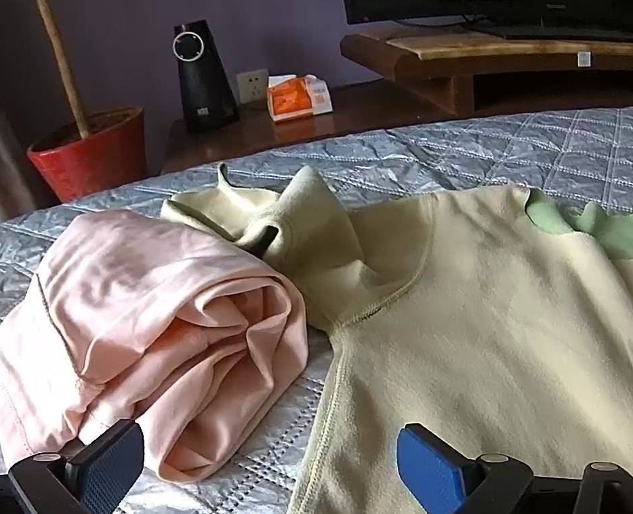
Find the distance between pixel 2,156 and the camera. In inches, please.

The z-distance from the camera to pixel 2,156 is 34.6 in.

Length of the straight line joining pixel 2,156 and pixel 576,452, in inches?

Measured in 3D, the distance from pixel 2,156 to pixel 576,452 is 41.9 in.

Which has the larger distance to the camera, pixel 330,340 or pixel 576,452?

For pixel 330,340 versus pixel 576,452, the deeper object is pixel 330,340.

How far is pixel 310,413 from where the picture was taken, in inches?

From the viewpoint of this photo, pixel 310,413 is 8.2 in away.

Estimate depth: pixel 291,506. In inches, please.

Looking through the camera, pixel 291,506 is about 6.4 in away.

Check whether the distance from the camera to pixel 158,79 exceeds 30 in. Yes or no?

yes

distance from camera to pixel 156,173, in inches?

In this image, the depth of pixel 156,173 is roughly 39.2 in.

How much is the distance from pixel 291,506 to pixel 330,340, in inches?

Straight-line distance, pixel 291,506 to pixel 330,340: 3.5 in.

